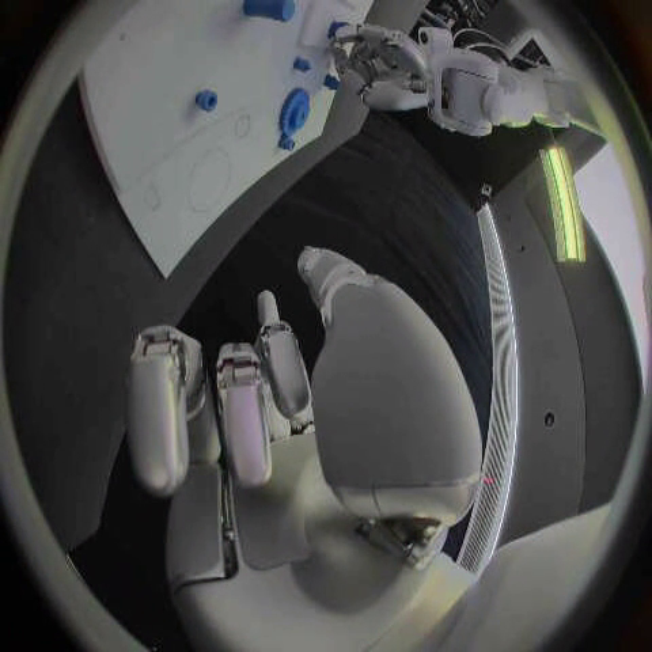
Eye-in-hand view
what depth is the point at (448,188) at 158.6 centimeters
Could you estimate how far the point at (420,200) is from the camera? 120.9 centimeters
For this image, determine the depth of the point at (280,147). 23.8 centimeters
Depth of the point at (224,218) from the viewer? 24.1 centimeters
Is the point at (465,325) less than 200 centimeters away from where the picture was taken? Yes
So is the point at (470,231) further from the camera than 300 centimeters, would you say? No
